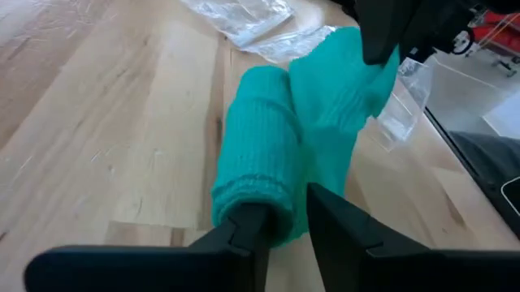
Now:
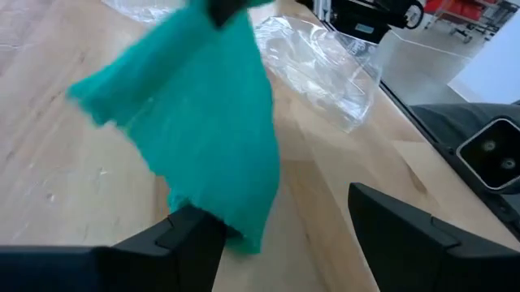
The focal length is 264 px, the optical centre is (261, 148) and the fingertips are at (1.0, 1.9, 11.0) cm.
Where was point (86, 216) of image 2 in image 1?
[141, 191]
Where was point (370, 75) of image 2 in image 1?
[414, 97]
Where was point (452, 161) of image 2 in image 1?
[495, 199]
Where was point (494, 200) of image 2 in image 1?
out of view
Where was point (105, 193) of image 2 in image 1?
[159, 172]
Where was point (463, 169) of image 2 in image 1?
[506, 208]
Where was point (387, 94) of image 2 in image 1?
[429, 118]
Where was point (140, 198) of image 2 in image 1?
[190, 182]
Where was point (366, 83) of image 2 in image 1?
[409, 104]
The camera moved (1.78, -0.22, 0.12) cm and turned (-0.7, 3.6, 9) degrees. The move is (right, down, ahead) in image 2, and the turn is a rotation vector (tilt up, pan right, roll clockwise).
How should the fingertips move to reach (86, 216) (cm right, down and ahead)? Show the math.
Same point in image 1: (141, 191)
Lens distortion: small
Without the rotation = (141, 191) rotated by (0.7, -3.6, -9) degrees = (129, 209)
Shift in x = 129 − 86 = 43 px
Pixels from centre = 129 − 261 = -132 px
Depth = (focal length × move right − pixels from centre × move ahead) ÷ shift = (264 × 1.78 − (-132) × 0.12) ÷ 43 = (469.92 − (-15.84)) ÷ 43 = 485.76 ÷ 43 = 11.3 cm
Right of the camera = (x − centre x) × depth ÷ focal length = (86 − 261) × 11.3 ÷ 264 = -7.5 cm
Down from the camera = (y − centre y) × depth ÷ focal length = (216 − 148) × 11.3 ÷ 264 = 2.9 cm
From the fingertips = (right, down, depth) − fingertips = (-7.5, 2.9, 11.3) − (1.0, 1.9, 11.0) = (-8.5, 1.0, 0.3) cm
Would the fingertips close on that exact spot? no
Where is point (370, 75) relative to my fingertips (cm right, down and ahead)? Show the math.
Same point in image 1: (414, 97)
Lens distortion: small, but the shift is too small to rely on once the turn is undone
Estimated depth ≈ 25.9 cm
Right of the camera = (x − centre x) × depth ÷ focal length = (370 − 261) × 25.9 ÷ 264 = 10.7 cm
Down from the camera = (y − centre y) × depth ÷ focal length = (75 − 148) × 25.9 ÷ 264 = -7.2 cm
From the fingertips = (right, down, depth) − fingertips = (10.7, -7.2, 25.9) − (1.0, 1.9, 11.0) = (9.7, -9.1, 14.9) cm
Would the fingertips close on that exact spot? no
